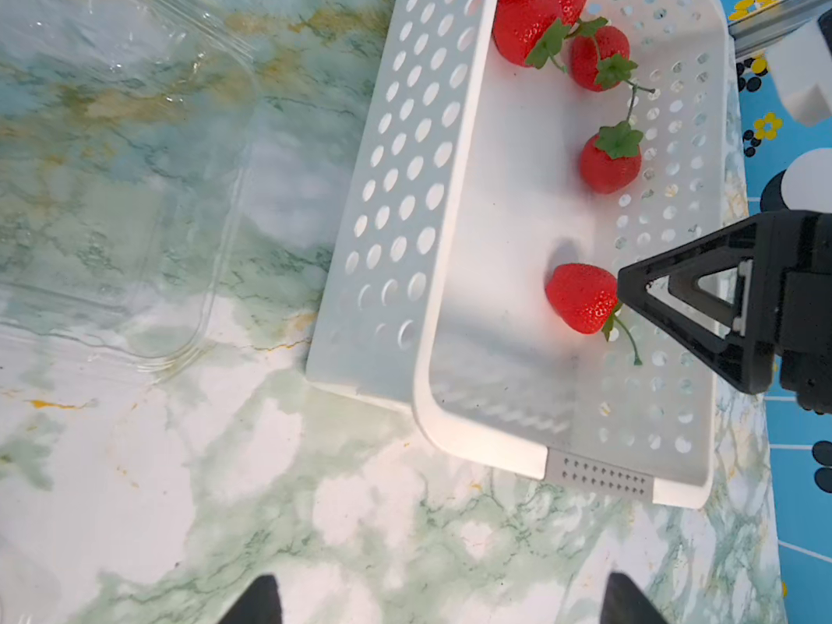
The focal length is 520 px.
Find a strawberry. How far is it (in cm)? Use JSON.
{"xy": [611, 150], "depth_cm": 32.9}
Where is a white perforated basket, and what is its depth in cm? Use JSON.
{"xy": [523, 225], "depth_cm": 31.4}
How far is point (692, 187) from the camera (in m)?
0.33
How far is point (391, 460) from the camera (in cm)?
23.9
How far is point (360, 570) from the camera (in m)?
0.22
